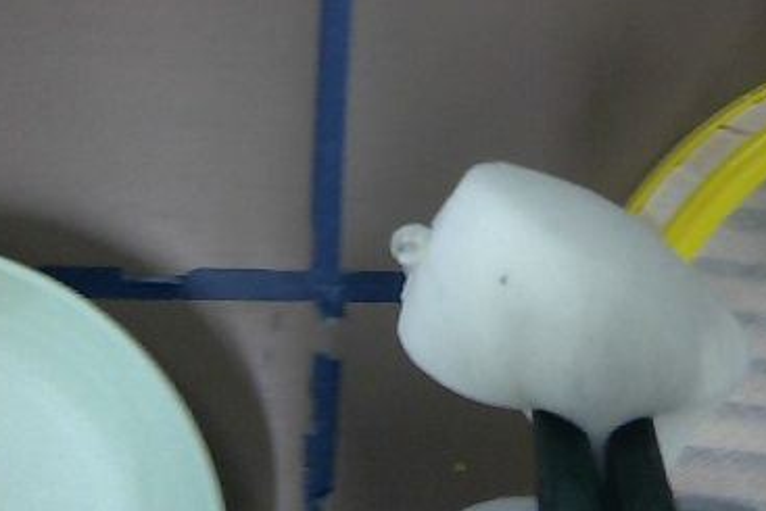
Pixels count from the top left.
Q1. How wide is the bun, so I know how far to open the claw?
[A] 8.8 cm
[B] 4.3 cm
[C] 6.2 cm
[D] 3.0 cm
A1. [B]

